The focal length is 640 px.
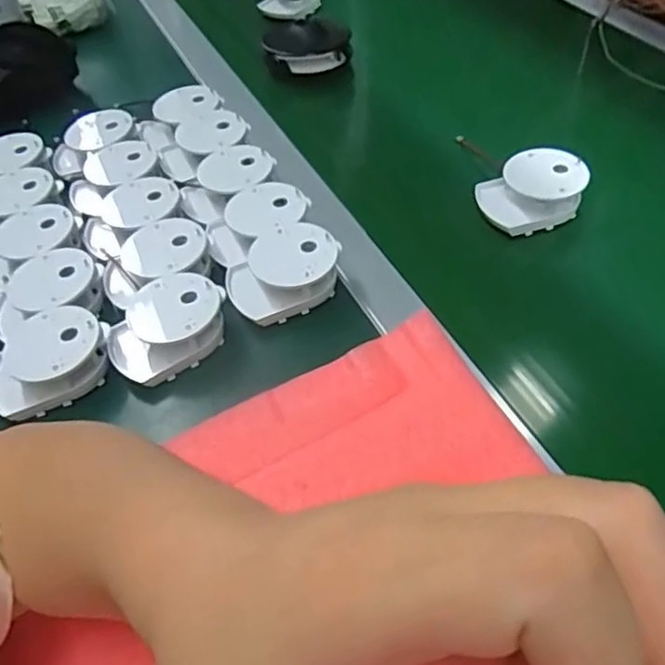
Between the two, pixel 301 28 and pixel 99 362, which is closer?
pixel 99 362

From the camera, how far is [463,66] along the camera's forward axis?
3.176ft

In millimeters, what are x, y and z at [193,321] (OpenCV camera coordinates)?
(-91, -7, 421)

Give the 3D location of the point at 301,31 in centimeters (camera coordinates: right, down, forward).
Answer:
(-3.4, -32.9, 70.2)

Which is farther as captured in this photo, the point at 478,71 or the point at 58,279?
the point at 478,71

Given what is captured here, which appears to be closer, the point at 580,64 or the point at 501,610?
the point at 501,610

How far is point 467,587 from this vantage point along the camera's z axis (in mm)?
97

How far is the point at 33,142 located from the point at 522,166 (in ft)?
1.42

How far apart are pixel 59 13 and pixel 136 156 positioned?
36.5cm

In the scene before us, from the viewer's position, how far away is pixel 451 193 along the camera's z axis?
3.461 ft

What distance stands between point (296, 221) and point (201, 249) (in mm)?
74

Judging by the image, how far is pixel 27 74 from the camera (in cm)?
67.0

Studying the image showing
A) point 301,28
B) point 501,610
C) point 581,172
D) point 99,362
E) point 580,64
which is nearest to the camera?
point 501,610

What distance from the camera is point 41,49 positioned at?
674mm

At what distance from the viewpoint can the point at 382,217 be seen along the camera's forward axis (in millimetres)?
1120

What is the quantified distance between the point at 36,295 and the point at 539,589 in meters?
0.45

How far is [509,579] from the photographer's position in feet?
0.31

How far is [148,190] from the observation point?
53.0 centimetres

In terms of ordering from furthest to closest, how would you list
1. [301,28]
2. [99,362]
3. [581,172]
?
[301,28] → [581,172] → [99,362]

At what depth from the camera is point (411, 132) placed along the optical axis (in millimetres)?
1048

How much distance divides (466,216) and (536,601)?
3.336 feet

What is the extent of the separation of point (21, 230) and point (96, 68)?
0.42 meters

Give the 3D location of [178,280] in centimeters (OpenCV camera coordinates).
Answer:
(-10.8, -3.6, 45.4)
